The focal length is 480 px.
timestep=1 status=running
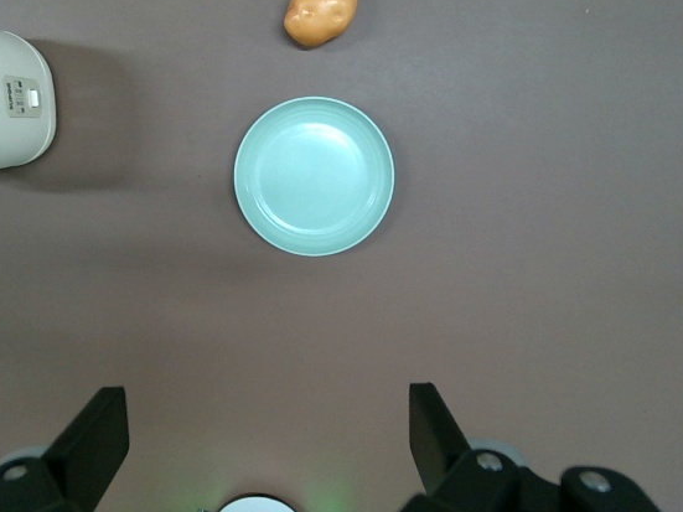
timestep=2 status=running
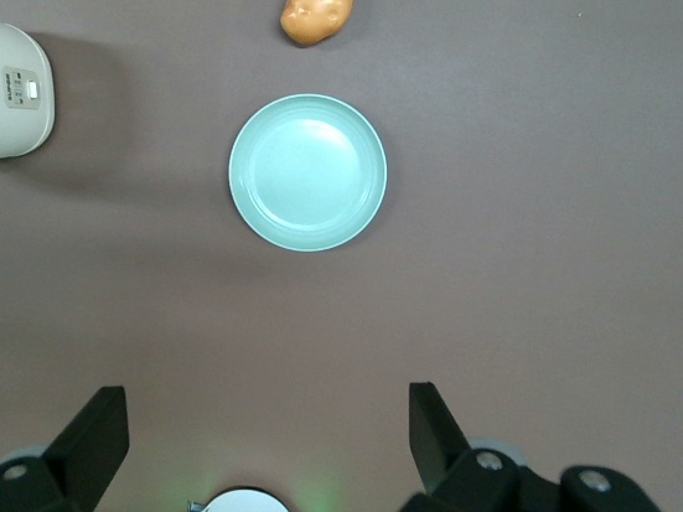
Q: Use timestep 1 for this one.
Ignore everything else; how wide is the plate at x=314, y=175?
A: 7.9 inches wide.
